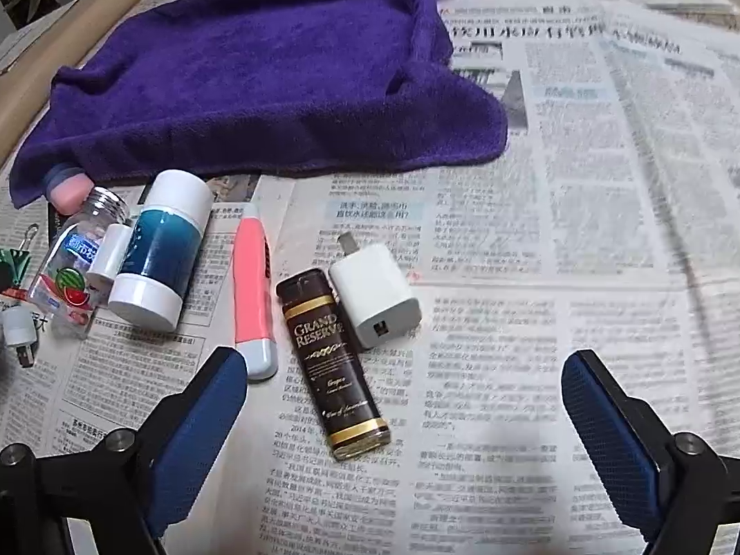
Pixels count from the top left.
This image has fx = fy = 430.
Operator: For my lab report, what is the width of the white charger plug @ [382, 309]?
Robot: That'd be about 2.5 cm.
Operator: Find the depth of the purple towel @ [305, 72].
Robot: Roughly 27.5 cm from the viewpoint.
Operator: How far is it from the purple towel @ [305, 72] over to the white charger plug @ [382, 309]?
Robot: Estimated: 19.8 cm.
